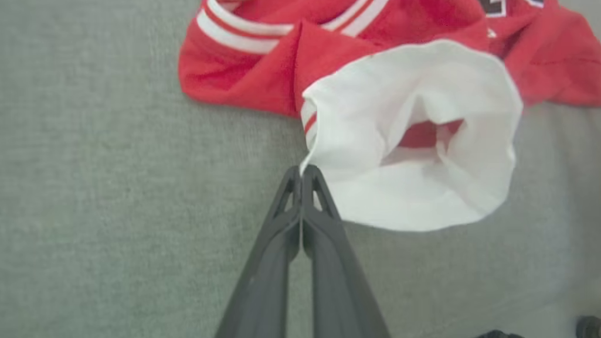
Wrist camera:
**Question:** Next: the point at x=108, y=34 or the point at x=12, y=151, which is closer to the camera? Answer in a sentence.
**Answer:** In this photo, of the point at x=108, y=34 and the point at x=12, y=151, the one closer to the camera is the point at x=12, y=151.

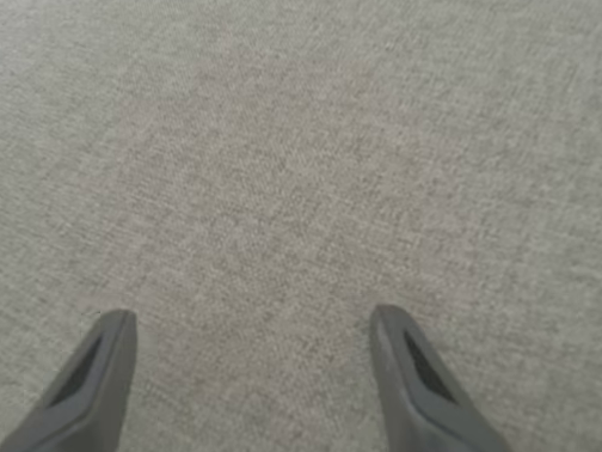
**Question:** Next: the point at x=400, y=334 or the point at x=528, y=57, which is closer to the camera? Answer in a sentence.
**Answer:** In this photo, of the point at x=400, y=334 and the point at x=528, y=57, the one closer to the camera is the point at x=400, y=334.

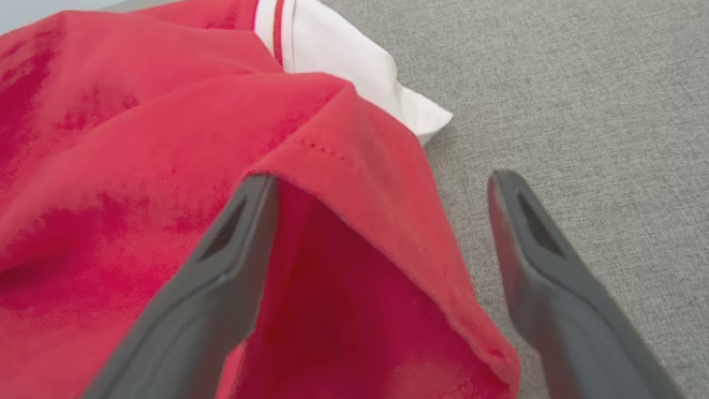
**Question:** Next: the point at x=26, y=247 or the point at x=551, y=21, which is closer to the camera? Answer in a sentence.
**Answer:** In this photo, of the point at x=26, y=247 and the point at x=551, y=21, the one closer to the camera is the point at x=26, y=247.

